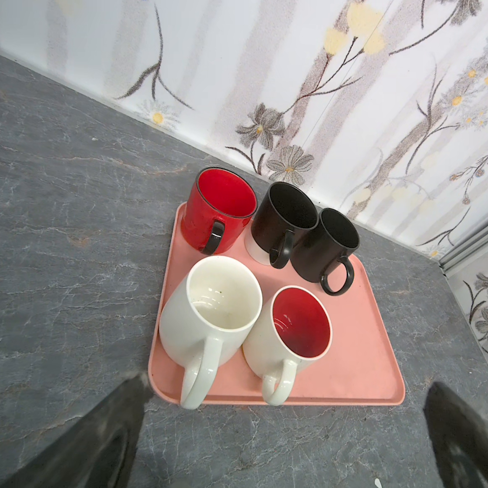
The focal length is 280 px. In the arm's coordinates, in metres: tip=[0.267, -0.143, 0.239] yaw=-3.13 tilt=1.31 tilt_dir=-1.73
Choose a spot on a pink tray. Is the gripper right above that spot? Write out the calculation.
Pink tray: at (355, 377)
Spot straight below the gripper: (133, 483)
Gap right in the picture ≈ 0.265 m
Gap up in the picture ≈ 0.125 m
Picture right, in the arm's axes = (cos(yaw), sin(yaw)) = (cos(-3.13), sin(-3.13)) = (-1.000, -0.012)
Picture up, in the arm's axes = (-sin(yaw), cos(yaw)) = (0.012, -1.000)
Move = gap right * picture right + gap up * picture up = 0.265 * (-1.000, -0.012) + 0.125 * (0.012, -1.000) = (-0.264, -0.128) m
Target = tip + move = (0.267, -0.143) + (-0.264, -0.128) = (0.003, -0.271) m
Distance to move = sqrt((-0.264)^2 + (-0.128)^2) = 0.293 m
Lined up (within 0.02 m)? 0.293 >= 0.02, so no
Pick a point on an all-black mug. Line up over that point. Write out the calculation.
All-black mug: at (324, 249)
Spot straight below the gripper: (133, 483)
Gap right in the picture ≈ 0.175 m
Gap up in the picture ≈ 0.266 m
Picture right, in the arm's axes = (cos(yaw), sin(yaw)) = (cos(-3.13), sin(-3.13)) = (-1.000, -0.012)
Picture up, in the arm's axes = (-sin(yaw), cos(yaw)) = (0.012, -1.000)
Move = gap right * picture right + gap up * picture up = 0.175 * (-1.000, -0.012) + 0.266 * (0.012, -1.000) = (-0.172, -0.268) m
Target = tip + move = (0.267, -0.143) + (-0.172, -0.268) = (0.095, -0.411) m
Distance to move = sqrt((-0.172)^2 + (-0.268)^2) = 0.318 m
Lined up to begin with (within 0.02 m)? 0.318 >= 0.02, so no
